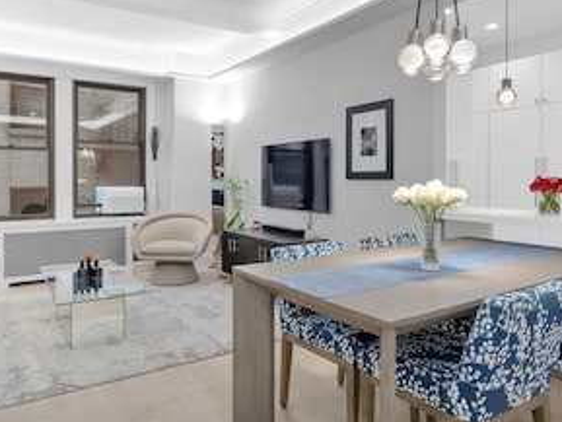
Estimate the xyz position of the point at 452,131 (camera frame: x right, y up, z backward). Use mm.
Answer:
(1319, 627, -3791)

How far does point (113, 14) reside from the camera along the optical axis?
4697 millimetres

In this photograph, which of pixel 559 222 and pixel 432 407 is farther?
pixel 559 222

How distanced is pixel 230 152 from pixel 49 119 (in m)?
2.30

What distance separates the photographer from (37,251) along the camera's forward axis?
5544 mm

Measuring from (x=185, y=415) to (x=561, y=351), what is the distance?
5.79 ft

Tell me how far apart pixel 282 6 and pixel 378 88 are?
48.2 inches

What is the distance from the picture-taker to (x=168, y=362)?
316cm

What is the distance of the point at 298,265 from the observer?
2353 millimetres

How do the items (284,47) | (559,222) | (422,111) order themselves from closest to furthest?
(559,222), (422,111), (284,47)

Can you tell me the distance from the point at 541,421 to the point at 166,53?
572cm

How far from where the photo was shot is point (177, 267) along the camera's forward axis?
5.38 meters

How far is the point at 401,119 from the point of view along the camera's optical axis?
4.17 meters

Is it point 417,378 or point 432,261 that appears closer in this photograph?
point 417,378

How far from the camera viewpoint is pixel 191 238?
5.70m

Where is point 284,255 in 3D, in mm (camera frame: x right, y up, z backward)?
(16, -236, -2661)

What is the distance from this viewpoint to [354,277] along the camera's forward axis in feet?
6.91

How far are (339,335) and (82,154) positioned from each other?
5031 millimetres

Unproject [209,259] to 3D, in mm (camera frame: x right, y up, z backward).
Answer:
(-990, -645, -6644)

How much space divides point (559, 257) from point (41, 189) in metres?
5.52

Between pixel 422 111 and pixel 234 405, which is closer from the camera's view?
pixel 234 405

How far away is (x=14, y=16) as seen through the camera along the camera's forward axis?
4747 millimetres

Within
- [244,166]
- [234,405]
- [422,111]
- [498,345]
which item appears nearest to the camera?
[498,345]
